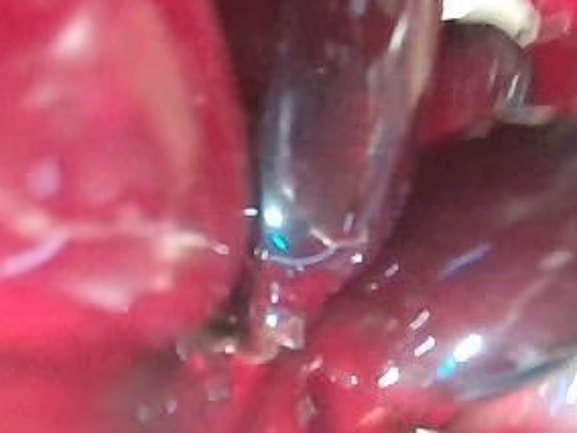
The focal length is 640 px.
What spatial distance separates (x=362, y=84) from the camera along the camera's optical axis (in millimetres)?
69

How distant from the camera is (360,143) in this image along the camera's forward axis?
71 mm

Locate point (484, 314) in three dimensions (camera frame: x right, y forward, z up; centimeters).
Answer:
(2.2, 7.6, -1.1)

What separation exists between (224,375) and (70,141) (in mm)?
41

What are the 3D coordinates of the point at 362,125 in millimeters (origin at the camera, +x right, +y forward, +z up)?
(8, 71, 10)

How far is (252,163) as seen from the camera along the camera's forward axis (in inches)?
2.73

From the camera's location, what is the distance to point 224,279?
73 millimetres

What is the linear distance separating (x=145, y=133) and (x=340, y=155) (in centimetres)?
2.3

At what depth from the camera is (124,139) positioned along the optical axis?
57 millimetres

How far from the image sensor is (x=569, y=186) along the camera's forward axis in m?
0.078

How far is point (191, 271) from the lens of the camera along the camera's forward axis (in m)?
0.072

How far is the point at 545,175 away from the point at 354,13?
31 mm

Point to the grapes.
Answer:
(319, 59)

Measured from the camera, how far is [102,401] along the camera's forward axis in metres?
0.068

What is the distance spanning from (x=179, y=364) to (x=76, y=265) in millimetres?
25
